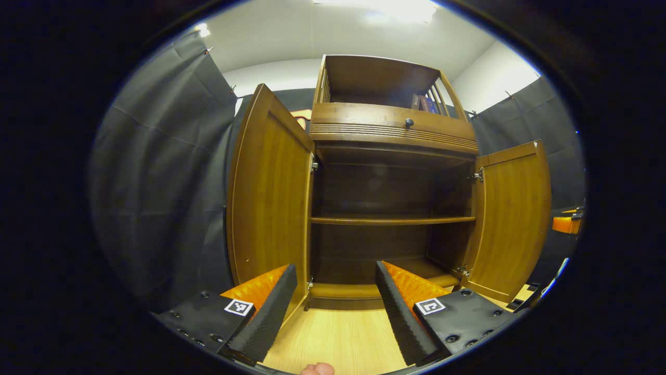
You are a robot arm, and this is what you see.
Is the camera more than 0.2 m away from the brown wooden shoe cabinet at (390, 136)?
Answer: yes
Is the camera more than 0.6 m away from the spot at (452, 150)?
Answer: no
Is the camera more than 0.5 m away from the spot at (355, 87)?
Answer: yes
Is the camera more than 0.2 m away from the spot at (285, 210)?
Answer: yes
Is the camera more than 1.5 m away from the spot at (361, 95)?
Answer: no
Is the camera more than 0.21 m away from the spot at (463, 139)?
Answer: yes
